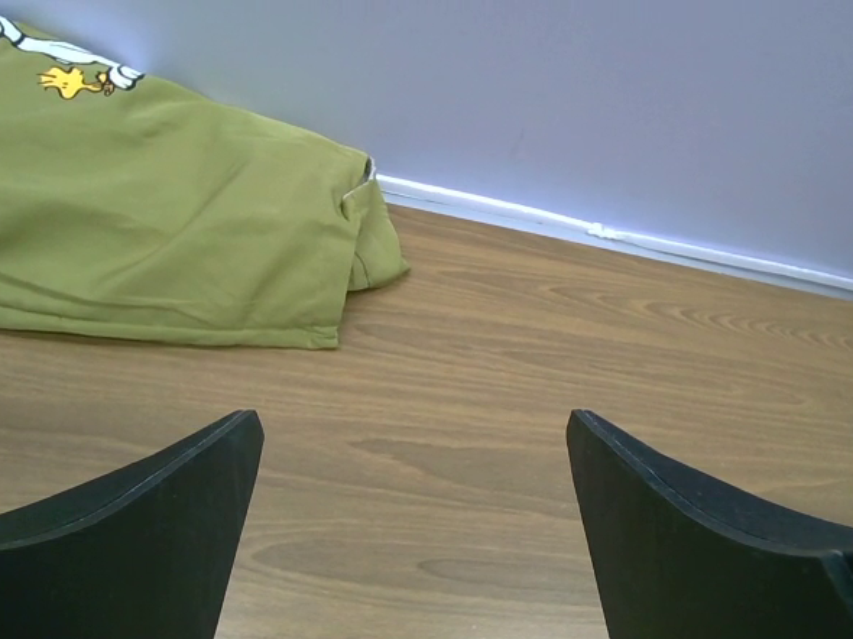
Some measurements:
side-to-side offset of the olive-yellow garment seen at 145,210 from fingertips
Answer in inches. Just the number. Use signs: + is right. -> -7.2
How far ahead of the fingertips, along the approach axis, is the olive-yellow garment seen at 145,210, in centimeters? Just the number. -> 22.7
